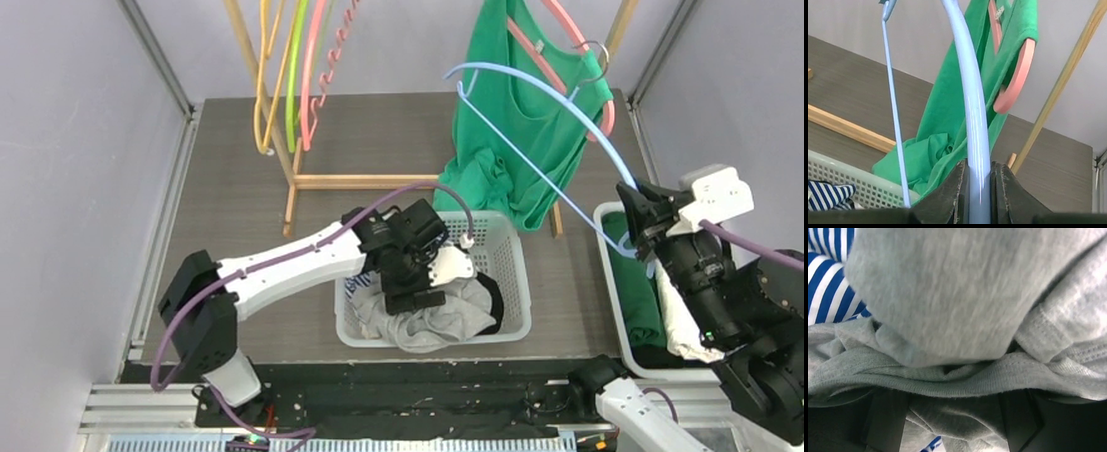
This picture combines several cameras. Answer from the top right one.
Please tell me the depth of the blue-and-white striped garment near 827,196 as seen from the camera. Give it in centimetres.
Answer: 45.7 cm
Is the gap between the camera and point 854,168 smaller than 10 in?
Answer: no
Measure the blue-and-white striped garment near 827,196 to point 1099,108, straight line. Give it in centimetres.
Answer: 68.5 cm
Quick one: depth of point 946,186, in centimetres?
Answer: 10.6 cm
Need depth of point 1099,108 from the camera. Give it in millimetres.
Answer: 766 mm
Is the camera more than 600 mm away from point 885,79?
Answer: yes
